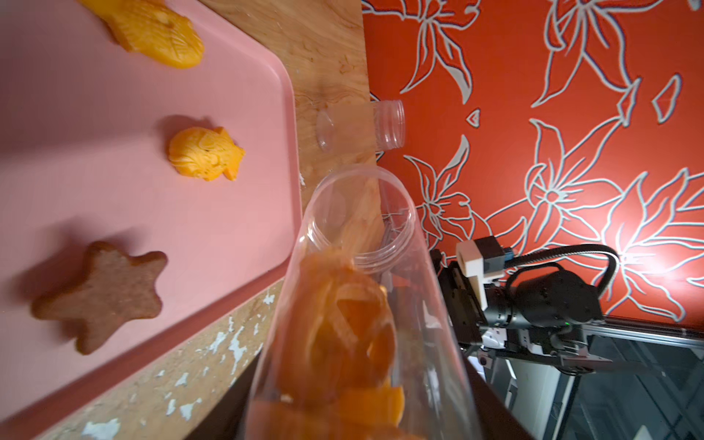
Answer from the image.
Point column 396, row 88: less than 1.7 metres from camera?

Yes

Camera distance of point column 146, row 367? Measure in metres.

Its depth is about 0.15 metres.

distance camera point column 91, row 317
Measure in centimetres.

The camera is 12 centimetres from point column 91, row 317.

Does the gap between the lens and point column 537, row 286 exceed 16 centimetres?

Yes

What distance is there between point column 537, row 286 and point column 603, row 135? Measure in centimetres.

Roughly 48 centimetres in a straight line.

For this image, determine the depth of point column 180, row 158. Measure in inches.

It's roughly 7 inches from the lens.

